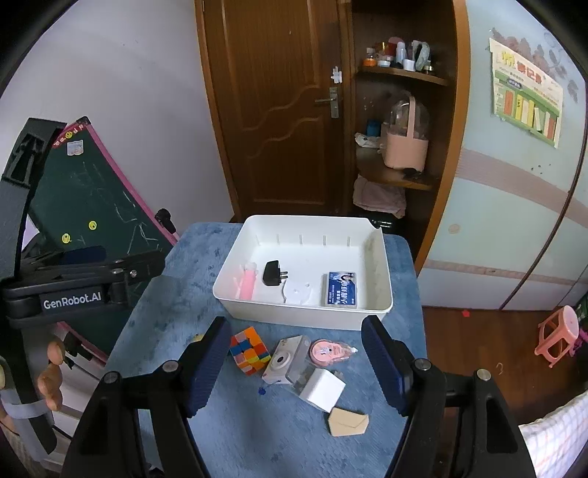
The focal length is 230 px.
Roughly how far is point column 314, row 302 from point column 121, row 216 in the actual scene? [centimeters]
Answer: 65.4
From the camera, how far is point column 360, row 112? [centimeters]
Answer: 101.8
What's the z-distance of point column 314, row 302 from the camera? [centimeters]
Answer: 44.9
